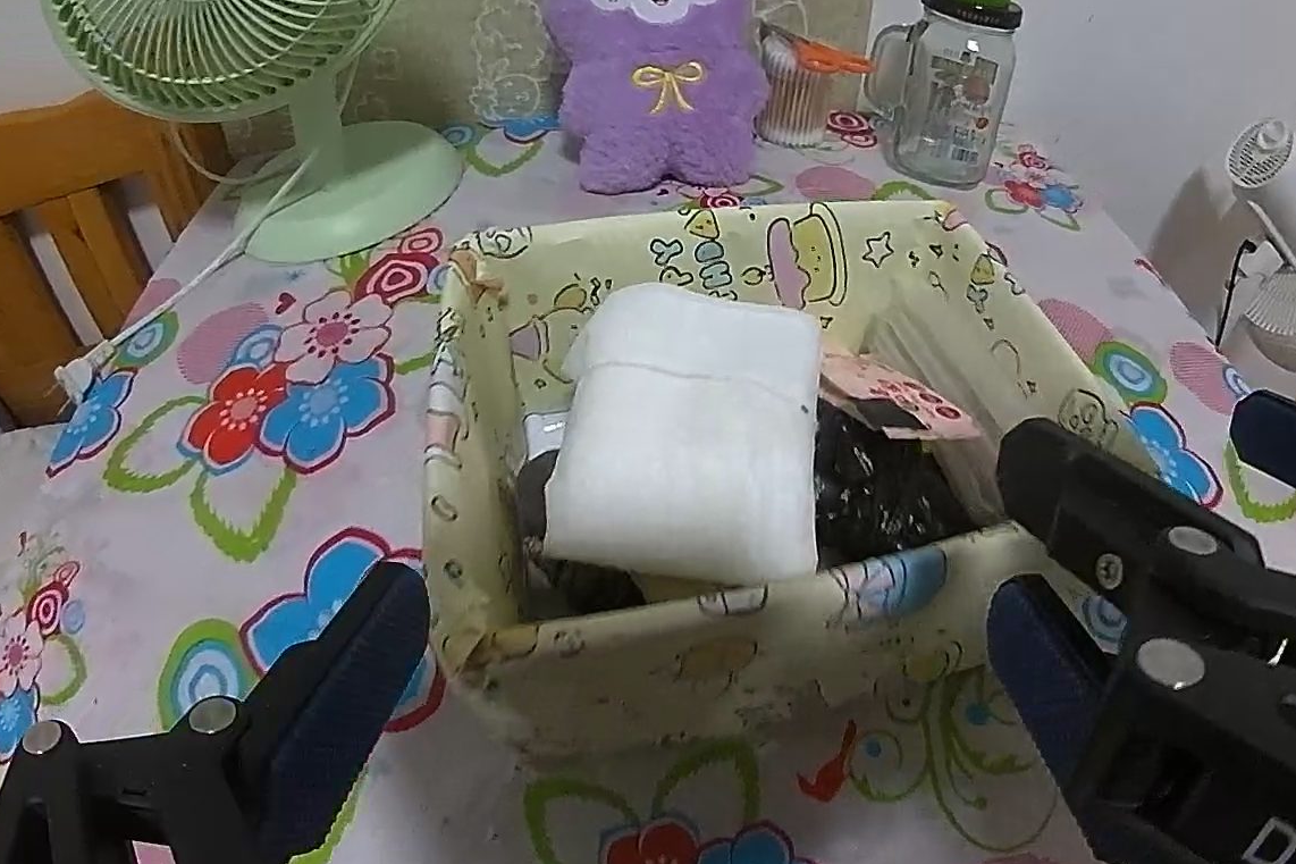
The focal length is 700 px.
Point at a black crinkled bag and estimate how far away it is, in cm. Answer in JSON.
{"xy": [876, 487], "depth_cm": 21.6}
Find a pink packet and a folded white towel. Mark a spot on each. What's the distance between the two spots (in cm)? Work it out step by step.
Pink packet: pixel (907, 397), depth ≈ 22.8 cm
Folded white towel: pixel (689, 435), depth ≈ 18.5 cm
Difference in the image plane ≈ 7.3 cm
Depth difference = 22.8 − 18.5 = 4.3 cm
Total distance = √(difference in the image plane² + depth difference²) = √(7.3² + 4.3²) = 8.5 cm
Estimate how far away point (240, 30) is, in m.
0.249
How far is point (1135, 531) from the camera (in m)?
0.080
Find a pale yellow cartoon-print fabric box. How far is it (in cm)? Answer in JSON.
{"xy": [696, 656], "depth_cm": 14.4}
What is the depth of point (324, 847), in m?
0.162
